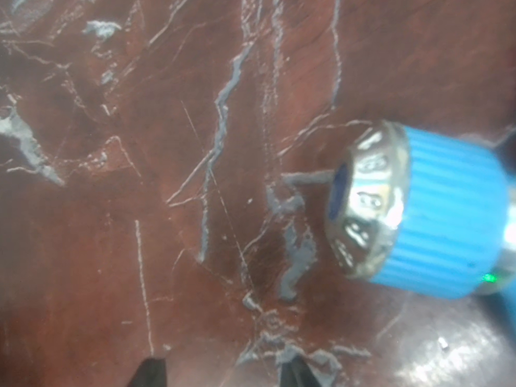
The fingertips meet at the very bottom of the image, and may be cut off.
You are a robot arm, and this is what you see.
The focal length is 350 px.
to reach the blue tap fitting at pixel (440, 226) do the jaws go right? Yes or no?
yes
